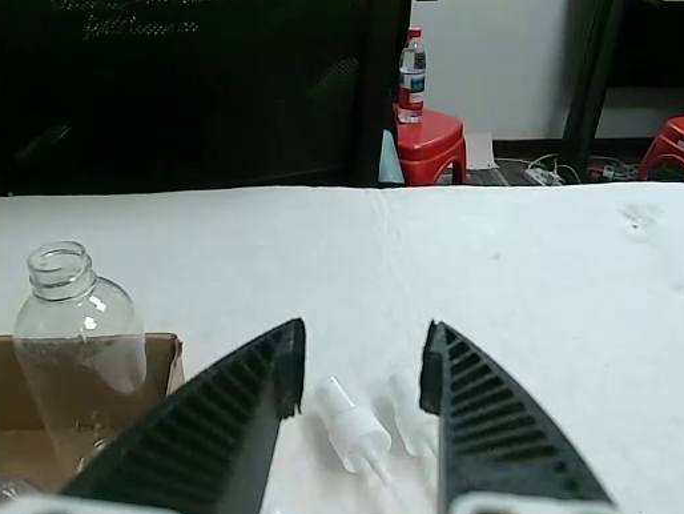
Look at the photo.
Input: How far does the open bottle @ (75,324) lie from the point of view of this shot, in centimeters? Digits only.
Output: 19.7
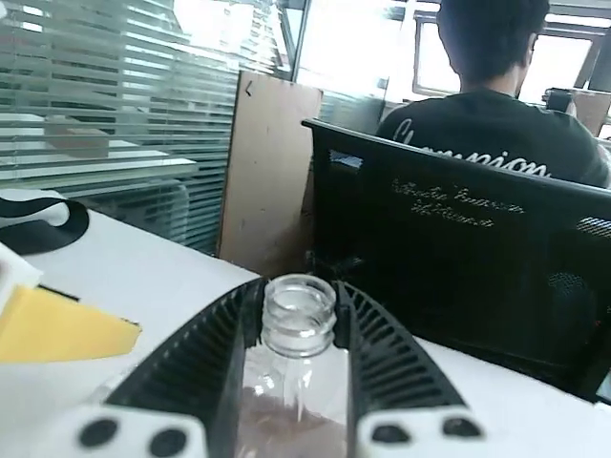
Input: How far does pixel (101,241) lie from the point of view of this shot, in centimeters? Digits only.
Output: 68.8
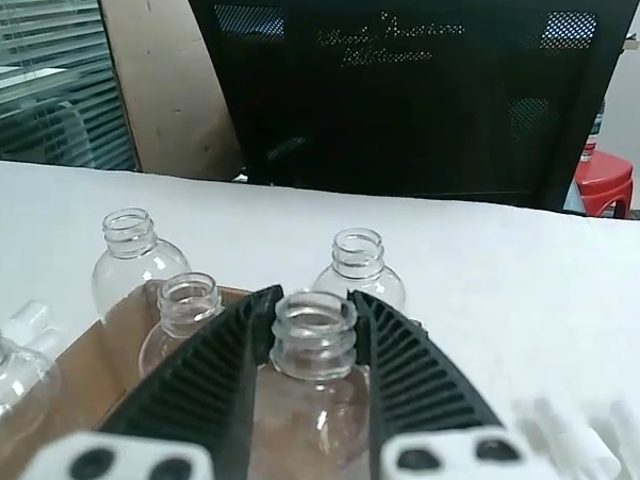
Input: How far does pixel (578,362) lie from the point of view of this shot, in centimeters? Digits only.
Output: 27.5
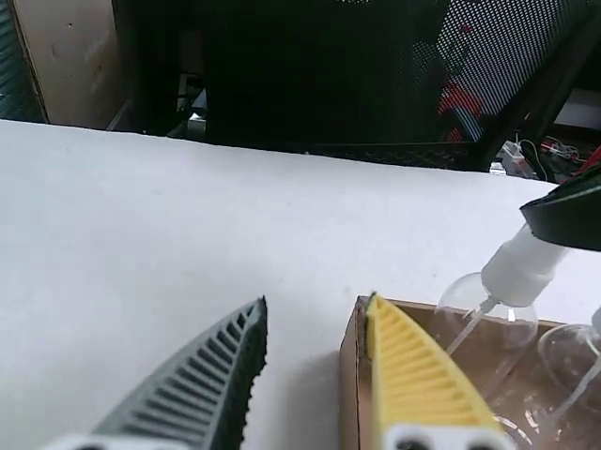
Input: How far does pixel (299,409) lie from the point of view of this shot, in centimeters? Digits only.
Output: 23.6
